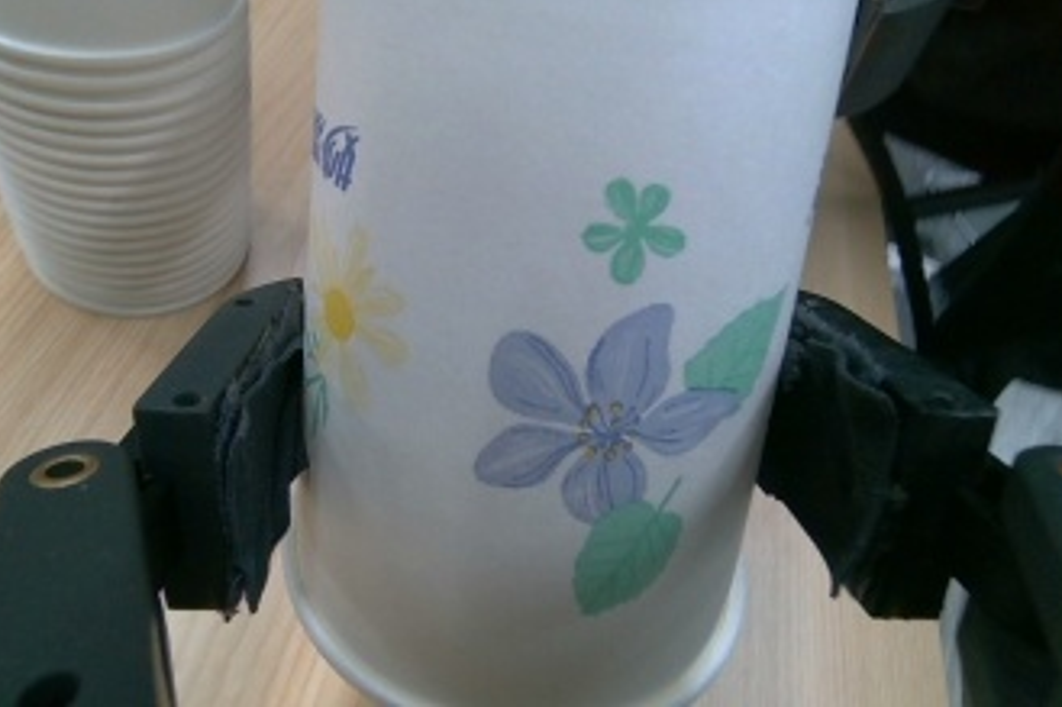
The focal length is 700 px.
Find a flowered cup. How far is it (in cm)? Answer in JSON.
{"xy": [572, 121], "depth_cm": 6.0}
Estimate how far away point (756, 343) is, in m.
0.07
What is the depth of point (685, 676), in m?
0.09
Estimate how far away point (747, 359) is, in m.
0.07
